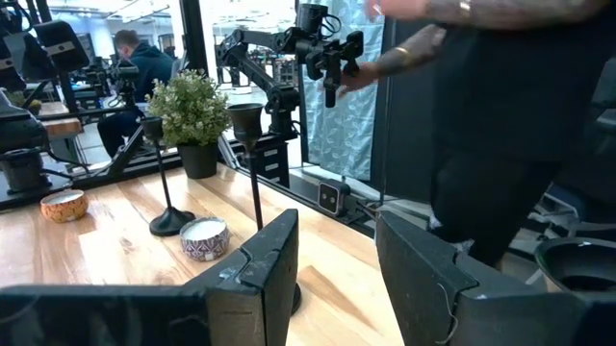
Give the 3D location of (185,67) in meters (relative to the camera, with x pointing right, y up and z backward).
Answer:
(-0.299, 0.259, -0.742)

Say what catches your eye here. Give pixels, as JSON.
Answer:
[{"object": "person", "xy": [500, 125]}]

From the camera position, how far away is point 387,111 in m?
2.418

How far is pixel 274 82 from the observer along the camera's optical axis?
0.915m

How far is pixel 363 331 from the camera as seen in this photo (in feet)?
0.976

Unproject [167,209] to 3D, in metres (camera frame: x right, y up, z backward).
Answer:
(-0.226, -0.053, -0.494)

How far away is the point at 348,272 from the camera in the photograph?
1.250 feet

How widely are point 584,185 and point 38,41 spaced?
1.373 m

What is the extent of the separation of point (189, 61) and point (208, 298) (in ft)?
2.657

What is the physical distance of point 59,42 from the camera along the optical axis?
42.9 centimetres

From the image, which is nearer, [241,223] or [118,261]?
[118,261]

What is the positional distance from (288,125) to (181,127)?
425mm

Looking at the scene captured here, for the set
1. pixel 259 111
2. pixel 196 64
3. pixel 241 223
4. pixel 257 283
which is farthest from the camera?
pixel 196 64

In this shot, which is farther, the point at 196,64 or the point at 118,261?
the point at 196,64

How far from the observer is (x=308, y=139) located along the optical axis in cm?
304.7

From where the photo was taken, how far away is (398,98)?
2329 mm

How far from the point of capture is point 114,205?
0.579 metres

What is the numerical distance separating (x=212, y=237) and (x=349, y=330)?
0.207 meters
